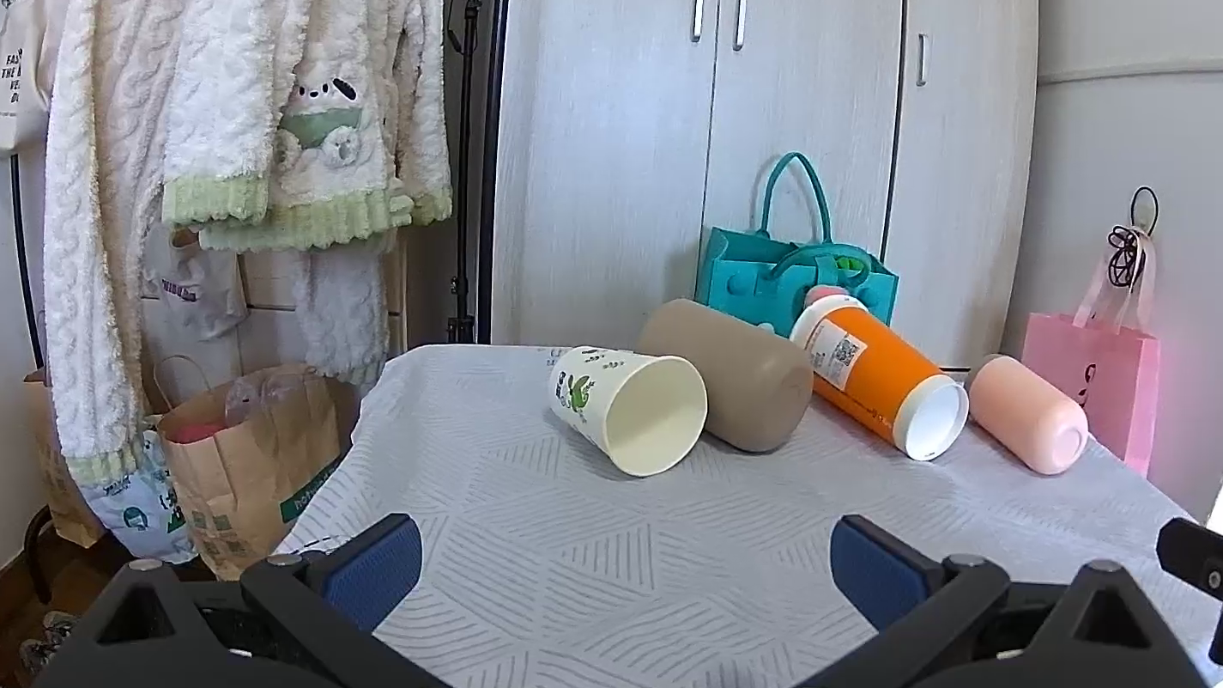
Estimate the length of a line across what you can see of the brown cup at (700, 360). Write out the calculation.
Physical span ≈ 11.8 cm
Edge pixels: (643, 330), (802, 415)
Span in the image = sqrt((802 - 643)^2 + (415 - 330)^2) = 180 px
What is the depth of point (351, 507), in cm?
26.2
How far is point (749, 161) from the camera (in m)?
1.012
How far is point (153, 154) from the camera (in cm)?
63.8
